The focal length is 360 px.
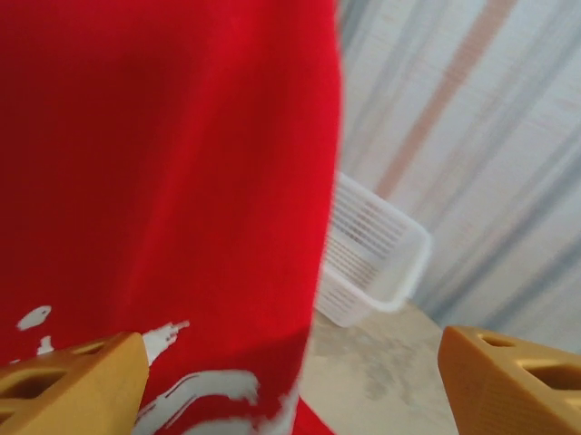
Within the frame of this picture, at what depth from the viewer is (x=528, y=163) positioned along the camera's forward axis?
52.9 cm

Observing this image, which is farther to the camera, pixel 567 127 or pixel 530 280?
pixel 530 280

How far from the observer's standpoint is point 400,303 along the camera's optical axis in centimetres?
44.4

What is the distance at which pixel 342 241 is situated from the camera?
677mm

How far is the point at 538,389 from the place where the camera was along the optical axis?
61 millimetres

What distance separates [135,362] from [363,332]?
0.49 meters

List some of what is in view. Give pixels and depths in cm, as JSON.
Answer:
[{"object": "white basket", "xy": [377, 263], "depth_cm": 65.3}]

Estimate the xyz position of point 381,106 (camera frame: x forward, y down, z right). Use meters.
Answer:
(0.673, -0.207, 0.181)

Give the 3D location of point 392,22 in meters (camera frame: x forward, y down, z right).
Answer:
(0.627, -0.346, 0.189)

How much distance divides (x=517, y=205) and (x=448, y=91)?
0.22 meters

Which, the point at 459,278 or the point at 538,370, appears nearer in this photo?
the point at 538,370

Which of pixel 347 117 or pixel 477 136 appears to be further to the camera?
pixel 347 117

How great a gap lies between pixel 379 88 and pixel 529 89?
0.25 metres

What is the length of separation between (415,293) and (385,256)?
11.4cm

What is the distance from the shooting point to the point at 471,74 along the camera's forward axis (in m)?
0.56

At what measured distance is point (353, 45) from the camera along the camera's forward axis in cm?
68.7

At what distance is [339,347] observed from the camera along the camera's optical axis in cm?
49.1

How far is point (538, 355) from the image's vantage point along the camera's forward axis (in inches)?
2.83
